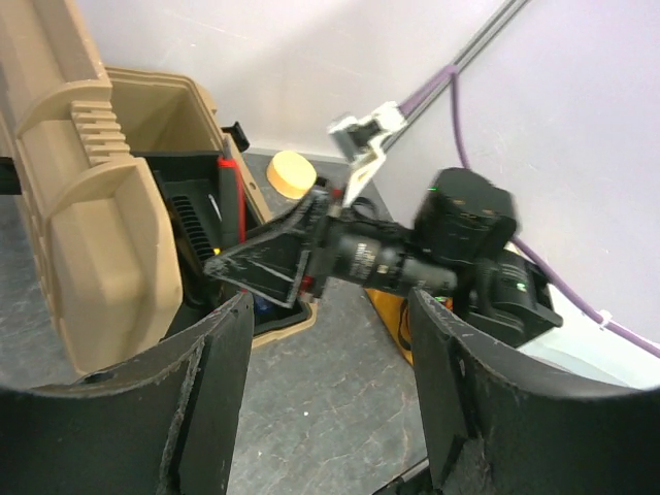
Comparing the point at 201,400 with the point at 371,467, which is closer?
the point at 201,400

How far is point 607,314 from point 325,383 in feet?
1.839

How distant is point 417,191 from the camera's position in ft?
3.548

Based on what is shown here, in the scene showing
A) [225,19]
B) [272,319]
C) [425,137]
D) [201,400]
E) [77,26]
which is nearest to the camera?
[201,400]

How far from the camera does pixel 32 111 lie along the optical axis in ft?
0.679

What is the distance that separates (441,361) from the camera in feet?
0.334

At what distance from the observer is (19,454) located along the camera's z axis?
0.144ft

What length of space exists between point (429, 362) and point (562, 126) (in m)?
0.861

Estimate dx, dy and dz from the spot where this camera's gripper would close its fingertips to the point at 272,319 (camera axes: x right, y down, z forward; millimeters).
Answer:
(-81, 73, 381)

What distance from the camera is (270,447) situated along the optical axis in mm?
584

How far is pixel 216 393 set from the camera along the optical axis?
0.334 feet

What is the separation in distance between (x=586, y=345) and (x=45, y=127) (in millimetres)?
427

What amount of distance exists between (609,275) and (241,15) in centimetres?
81.1

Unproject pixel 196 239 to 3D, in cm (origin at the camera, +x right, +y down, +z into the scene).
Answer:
(-16.6, -1.1, 48.0)

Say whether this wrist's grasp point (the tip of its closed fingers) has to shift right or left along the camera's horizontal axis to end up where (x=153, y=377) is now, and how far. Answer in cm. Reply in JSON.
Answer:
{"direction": "left", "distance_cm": 3.2}

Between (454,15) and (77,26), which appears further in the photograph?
(454,15)

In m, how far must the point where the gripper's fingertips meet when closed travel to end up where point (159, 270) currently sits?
0.092

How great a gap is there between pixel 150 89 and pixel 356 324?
546 millimetres

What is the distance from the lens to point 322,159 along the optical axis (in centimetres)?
105.5

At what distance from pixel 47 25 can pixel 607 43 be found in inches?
34.52

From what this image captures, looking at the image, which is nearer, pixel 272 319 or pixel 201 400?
pixel 201 400

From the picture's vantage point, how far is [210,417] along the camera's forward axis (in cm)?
9.7

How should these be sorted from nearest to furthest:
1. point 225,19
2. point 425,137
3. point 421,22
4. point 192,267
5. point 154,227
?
point 154,227 < point 192,267 < point 225,19 < point 421,22 < point 425,137

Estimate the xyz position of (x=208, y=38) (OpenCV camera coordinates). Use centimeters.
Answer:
(-21.1, -34.7, 66.3)

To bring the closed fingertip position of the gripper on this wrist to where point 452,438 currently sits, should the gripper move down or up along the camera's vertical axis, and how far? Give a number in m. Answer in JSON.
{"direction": "down", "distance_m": 0.025}

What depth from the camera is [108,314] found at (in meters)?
0.199

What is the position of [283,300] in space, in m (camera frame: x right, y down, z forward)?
(-0.044, 0.043, 0.336)
